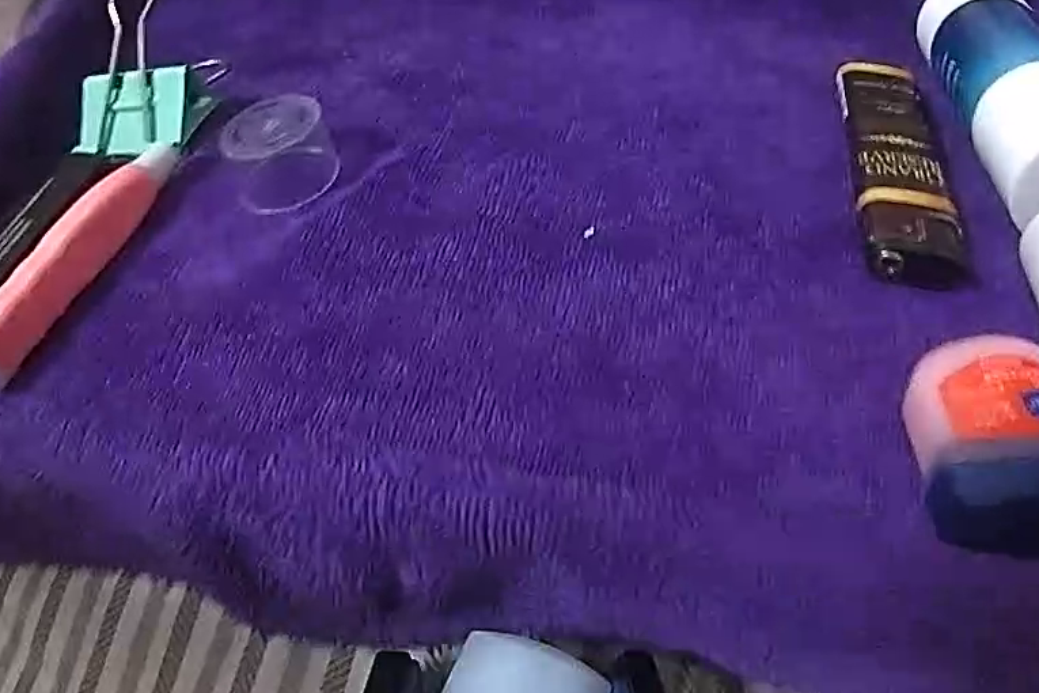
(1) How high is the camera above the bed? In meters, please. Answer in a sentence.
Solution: The lens's height over the bed is 0.128 m.
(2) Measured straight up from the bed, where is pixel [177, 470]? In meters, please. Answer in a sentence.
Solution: Measured up from the bed, pixel [177, 470] is at 0.037 m.
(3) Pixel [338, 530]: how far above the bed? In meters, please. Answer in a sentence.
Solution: Relative to the bed, the height of pixel [338, 530] is 0.036 m.
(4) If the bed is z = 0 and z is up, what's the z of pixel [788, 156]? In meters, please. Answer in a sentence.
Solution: Measured up from the bed, pixel [788, 156] is at 0.000 m.
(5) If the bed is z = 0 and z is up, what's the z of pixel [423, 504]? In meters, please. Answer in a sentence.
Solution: Relative to the bed, the height of pixel [423, 504] is 0.037 m.
